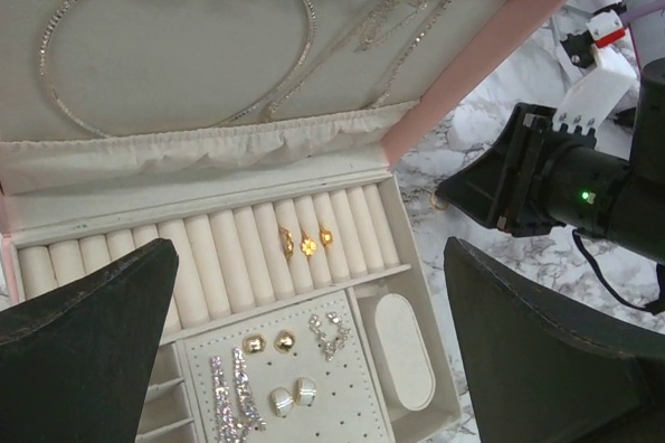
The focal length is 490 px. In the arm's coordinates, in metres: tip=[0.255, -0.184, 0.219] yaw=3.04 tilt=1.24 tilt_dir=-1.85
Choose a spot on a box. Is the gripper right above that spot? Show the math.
Box: pixel (197, 65)
Spot straight below the gripper: (199, 294)
Error right in the image ≈ -0.032 m
Error up in the image ≈ 0.076 m
Image right, in the arm's axes = (cos(yaw), sin(yaw)) = (cos(3.04), sin(3.04)) = (-0.995, 0.101)
Image up, in the arm's axes = (-sin(yaw), cos(yaw)) = (-0.101, -0.995)
Move = error right × image right + error up × image up = -0.032 × (-0.995, 0.101) + 0.076 × (-0.101, -0.995) = (0.024, -0.079) m
Target = tip + move = (0.255, -0.184) + (0.024, -0.079) = (0.279, -0.263) m
Distance to move = √(0.024² + (-0.079)²) = 0.083 m
Lined up (within 0.02 m)? 0.083 ≥ 0.02, so no
